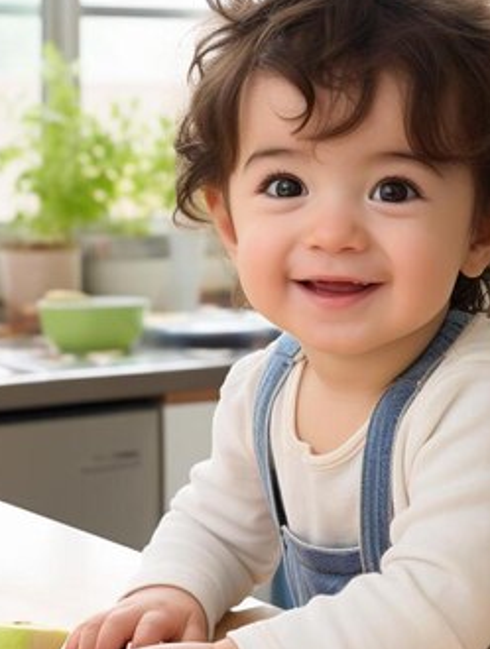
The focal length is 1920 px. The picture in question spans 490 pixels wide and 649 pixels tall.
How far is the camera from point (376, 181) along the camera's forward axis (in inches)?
43.5

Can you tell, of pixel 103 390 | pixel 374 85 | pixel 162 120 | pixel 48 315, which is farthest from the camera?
pixel 162 120

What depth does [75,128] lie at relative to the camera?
10.2ft

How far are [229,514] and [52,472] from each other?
105cm

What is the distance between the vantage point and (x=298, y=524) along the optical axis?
4.00 feet

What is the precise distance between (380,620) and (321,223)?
23cm

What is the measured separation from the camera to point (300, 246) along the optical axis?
43.9 inches

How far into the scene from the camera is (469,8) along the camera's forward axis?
1.17 m

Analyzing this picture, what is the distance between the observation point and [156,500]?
93.8 inches

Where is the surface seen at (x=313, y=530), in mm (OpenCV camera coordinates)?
(43, 130, 1206)

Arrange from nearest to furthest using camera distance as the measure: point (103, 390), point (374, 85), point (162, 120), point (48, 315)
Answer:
1. point (374, 85)
2. point (103, 390)
3. point (48, 315)
4. point (162, 120)

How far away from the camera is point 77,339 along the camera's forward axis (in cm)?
271

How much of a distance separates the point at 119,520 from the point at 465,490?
133 cm

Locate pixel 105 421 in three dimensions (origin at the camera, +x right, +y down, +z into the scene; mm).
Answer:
(-169, 118, 2334)

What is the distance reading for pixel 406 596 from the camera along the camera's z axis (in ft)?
3.41

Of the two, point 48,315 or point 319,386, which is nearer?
point 319,386

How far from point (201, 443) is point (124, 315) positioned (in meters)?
0.37

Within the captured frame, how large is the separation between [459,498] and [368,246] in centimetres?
15

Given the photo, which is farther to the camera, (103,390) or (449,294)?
(103,390)

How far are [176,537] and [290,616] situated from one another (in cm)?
22

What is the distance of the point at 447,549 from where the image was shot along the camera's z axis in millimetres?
1054

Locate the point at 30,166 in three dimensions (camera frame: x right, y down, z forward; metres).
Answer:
(-0.35, -0.26, 3.17)

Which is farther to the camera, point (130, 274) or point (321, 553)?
point (130, 274)
